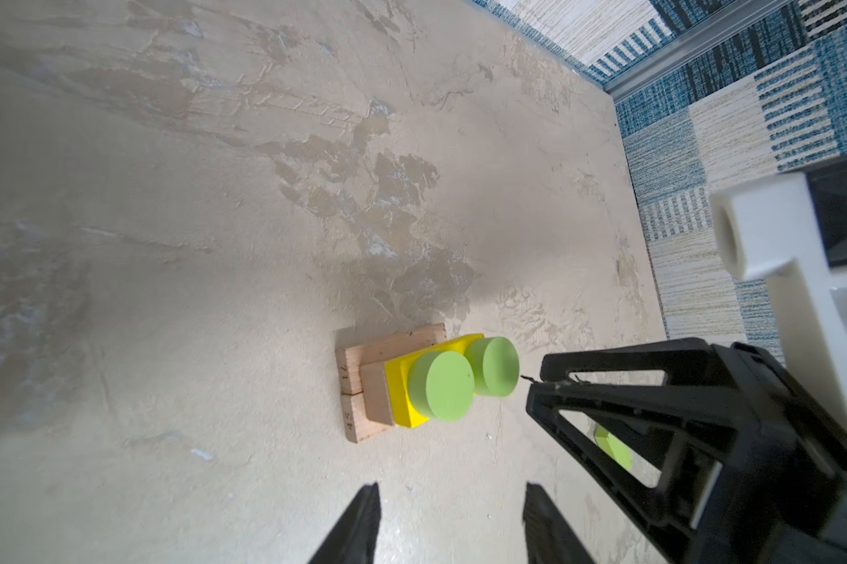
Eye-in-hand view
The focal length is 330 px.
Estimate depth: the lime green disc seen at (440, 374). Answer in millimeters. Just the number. 152
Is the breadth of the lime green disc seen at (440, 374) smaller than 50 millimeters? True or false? true
